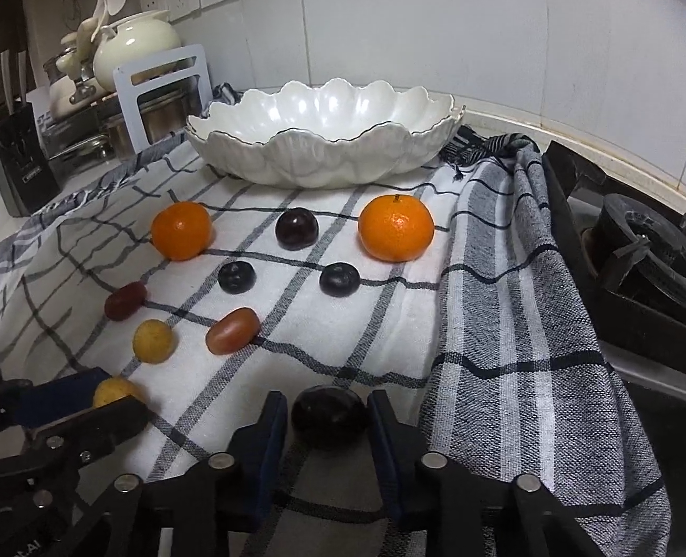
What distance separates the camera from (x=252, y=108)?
367mm

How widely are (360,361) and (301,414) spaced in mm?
44

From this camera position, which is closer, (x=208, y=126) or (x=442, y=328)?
(x=442, y=328)

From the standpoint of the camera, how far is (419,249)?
0.611 feet

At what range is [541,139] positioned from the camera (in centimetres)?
34.4

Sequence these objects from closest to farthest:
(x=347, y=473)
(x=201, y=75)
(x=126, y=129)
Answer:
(x=347, y=473), (x=126, y=129), (x=201, y=75)

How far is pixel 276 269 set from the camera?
19.8cm

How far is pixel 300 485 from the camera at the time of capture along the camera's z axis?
0.103 m

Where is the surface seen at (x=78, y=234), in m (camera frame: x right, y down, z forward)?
(-0.290, -0.058, 0.267)

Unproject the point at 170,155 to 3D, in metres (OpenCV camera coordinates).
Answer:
(-0.223, -0.170, 0.364)

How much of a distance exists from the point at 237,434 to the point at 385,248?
0.132 meters

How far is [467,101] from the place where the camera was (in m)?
0.371

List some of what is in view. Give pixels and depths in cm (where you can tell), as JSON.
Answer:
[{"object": "gas stove", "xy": [646, 265]}, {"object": "knife block", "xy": [17, 160]}, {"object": "dark plum", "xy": [330, 415], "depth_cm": 10.6}]

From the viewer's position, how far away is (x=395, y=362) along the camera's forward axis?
0.143 meters

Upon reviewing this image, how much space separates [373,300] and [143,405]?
0.413 ft

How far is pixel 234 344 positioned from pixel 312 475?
73 millimetres

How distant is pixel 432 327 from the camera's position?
0.515 feet

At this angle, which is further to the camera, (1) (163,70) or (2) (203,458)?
(1) (163,70)
